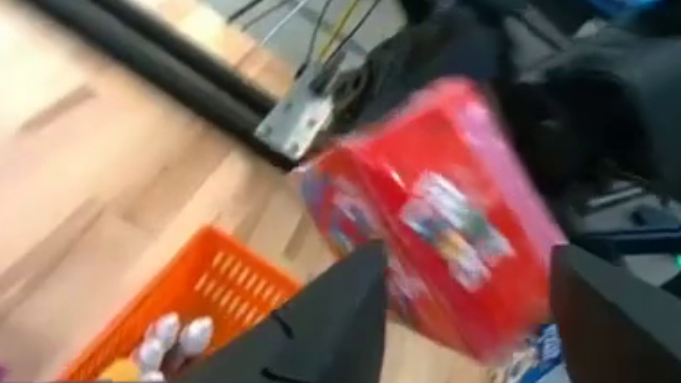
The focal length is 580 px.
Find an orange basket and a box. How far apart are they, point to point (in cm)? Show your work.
Orange basket: pixel (217, 283), depth ≈ 40.9 cm
Box: pixel (419, 185), depth ≈ 15.5 cm
Difference across the image ≈ 16.3 cm
Depth difference = 40.9 − 15.5 = 25.4 cm
Straight-line distance = √(difference across the image² + depth difference²) = √(16.3² + 25.4²) = 30.2 cm
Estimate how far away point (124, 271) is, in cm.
39.9
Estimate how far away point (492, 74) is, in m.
0.221
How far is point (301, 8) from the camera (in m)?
2.673
